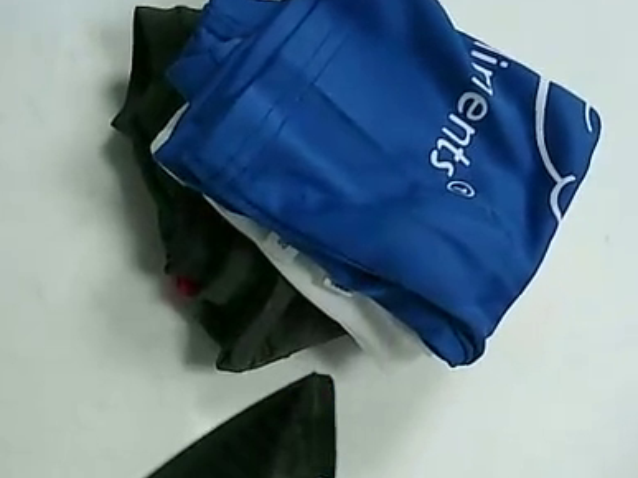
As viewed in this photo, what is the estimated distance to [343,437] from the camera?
336 mm

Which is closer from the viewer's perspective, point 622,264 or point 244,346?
point 244,346

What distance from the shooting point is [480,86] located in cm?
32.6

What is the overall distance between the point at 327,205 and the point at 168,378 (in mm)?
109

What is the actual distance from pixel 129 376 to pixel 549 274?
22.0 cm

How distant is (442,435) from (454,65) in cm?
17.1

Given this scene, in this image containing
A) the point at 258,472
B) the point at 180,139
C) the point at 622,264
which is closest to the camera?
the point at 258,472

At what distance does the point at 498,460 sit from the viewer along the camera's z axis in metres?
0.348

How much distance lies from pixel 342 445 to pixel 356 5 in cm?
19.4

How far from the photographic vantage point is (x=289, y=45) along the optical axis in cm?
30.8

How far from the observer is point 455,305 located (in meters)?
0.283

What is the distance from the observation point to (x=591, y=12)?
0.467m

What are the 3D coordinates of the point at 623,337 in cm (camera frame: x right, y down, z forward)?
(16.5, 5.3, 38.9)

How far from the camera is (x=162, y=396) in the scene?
32.5cm

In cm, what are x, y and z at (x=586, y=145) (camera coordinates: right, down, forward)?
(11.9, -4.2, 32.7)

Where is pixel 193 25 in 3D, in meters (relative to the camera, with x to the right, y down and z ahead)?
(-0.056, -0.096, 0.350)

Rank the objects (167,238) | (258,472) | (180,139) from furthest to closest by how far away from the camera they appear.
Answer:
(167,238) > (180,139) > (258,472)

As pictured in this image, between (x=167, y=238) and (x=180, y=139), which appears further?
(x=167, y=238)

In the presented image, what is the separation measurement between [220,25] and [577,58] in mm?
237

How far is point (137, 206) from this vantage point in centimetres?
35.5

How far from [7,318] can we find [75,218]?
5.3 cm

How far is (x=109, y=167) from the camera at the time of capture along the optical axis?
359mm

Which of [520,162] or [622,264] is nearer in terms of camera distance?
[520,162]
